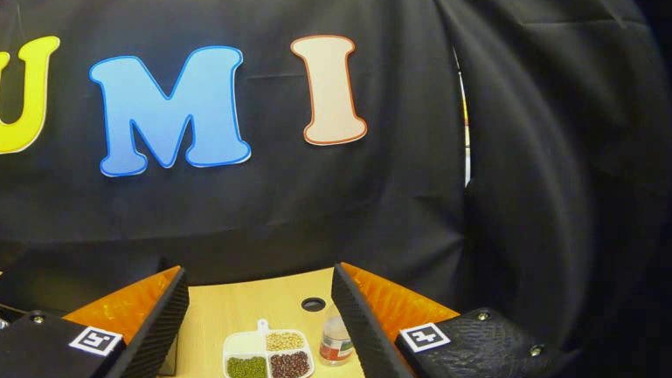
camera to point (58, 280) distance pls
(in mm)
~406mm

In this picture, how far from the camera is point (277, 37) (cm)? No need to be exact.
~54cm

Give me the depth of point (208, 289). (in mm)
~585mm

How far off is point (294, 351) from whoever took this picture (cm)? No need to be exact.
~42cm

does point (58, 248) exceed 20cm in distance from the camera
yep

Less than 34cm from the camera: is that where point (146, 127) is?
nope

